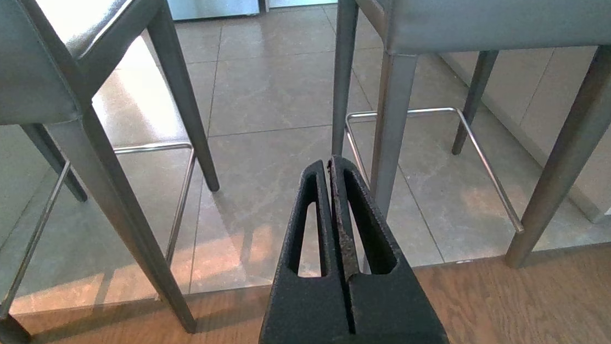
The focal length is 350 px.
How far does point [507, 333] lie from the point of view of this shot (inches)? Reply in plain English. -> Point [507, 333] has a depth from the camera of 27.4 inches.
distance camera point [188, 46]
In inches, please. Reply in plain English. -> Along the camera's viewing axis, point [188, 46] is 68.6 inches out.
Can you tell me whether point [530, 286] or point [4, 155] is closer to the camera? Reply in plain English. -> Between point [530, 286] and point [4, 155], the one that comes first in depth is point [530, 286].
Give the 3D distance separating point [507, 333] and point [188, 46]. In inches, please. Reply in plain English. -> Measured point to point, point [507, 333] and point [188, 46] are 67.3 inches apart.
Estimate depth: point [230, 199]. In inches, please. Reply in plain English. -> Point [230, 199] appears at a camera distance of 38.8 inches.
